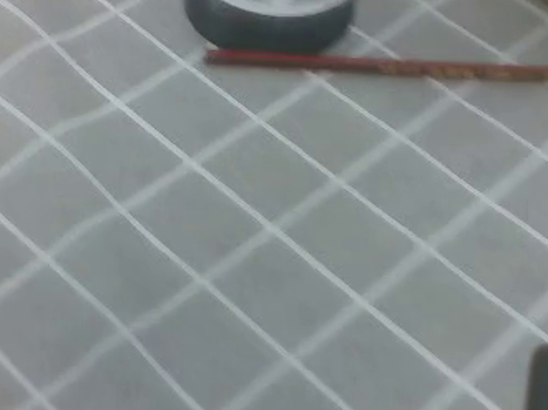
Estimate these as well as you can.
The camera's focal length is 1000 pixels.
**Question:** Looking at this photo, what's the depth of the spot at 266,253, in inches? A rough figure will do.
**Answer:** Approximately 15 inches.

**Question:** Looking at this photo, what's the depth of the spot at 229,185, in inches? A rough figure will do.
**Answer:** Approximately 16 inches.

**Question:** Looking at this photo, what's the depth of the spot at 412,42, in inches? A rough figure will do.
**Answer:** Approximately 19 inches.

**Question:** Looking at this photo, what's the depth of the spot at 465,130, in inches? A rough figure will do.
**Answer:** Approximately 17 inches.

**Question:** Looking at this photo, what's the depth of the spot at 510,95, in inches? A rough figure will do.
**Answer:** Approximately 18 inches.

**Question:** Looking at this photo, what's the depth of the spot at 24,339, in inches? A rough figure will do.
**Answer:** Approximately 14 inches.

